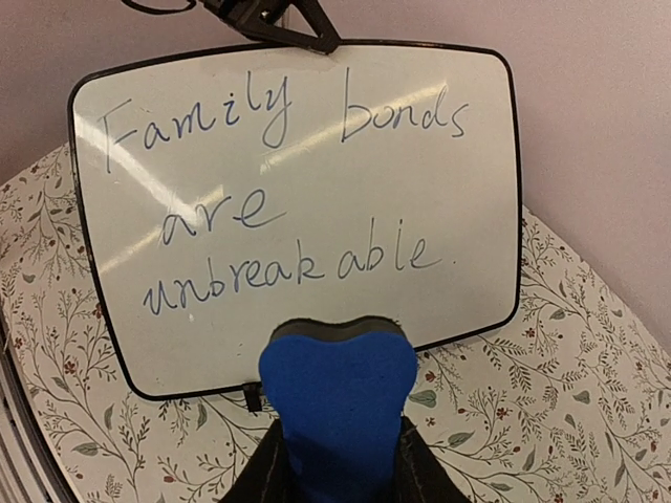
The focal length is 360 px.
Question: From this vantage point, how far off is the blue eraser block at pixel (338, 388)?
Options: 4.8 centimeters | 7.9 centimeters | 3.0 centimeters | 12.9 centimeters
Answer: 7.9 centimeters

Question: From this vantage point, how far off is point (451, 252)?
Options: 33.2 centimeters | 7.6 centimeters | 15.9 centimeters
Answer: 33.2 centimeters

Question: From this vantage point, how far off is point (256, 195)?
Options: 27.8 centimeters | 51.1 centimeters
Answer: 27.8 centimeters

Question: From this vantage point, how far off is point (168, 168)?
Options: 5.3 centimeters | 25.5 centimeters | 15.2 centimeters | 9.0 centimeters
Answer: 25.5 centimeters

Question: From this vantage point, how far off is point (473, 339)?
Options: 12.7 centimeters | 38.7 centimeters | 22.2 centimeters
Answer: 38.7 centimeters

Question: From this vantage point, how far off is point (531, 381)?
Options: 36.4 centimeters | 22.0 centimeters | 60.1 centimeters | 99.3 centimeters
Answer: 36.4 centimeters

